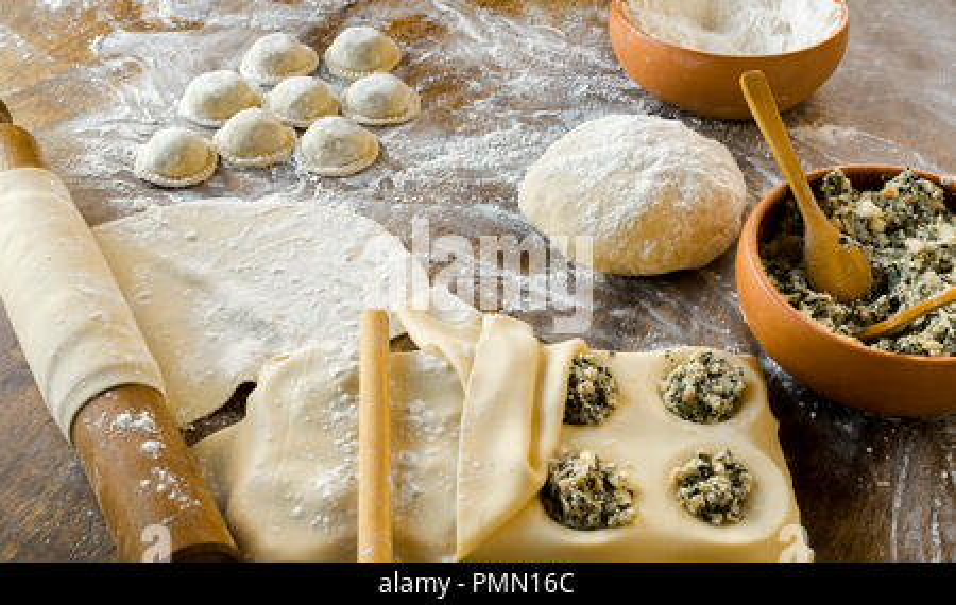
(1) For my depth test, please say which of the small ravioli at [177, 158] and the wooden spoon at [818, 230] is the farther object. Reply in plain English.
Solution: For the small ravioli at [177, 158] versus the wooden spoon at [818, 230], the deeper object is the small ravioli.
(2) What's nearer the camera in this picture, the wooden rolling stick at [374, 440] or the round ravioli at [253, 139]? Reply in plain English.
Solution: Between the round ravioli at [253, 139] and the wooden rolling stick at [374, 440], the nearer to the camera turns out to be the wooden rolling stick.
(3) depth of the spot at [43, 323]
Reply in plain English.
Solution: The spot at [43, 323] lies at roughly 27.6 inches from the camera.
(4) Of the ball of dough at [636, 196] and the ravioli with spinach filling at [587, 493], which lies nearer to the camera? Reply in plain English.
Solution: Looking at the ball of dough at [636, 196] and the ravioli with spinach filling at [587, 493], the camera sits closer to the ravioli with spinach filling.
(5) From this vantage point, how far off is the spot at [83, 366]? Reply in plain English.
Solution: From where the picture was taken, the spot at [83, 366] is about 26.7 inches away.
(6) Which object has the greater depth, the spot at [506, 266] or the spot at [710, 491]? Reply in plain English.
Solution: Depth comparison of the spot at [506, 266] and the spot at [710, 491]: the farther is the spot at [506, 266].
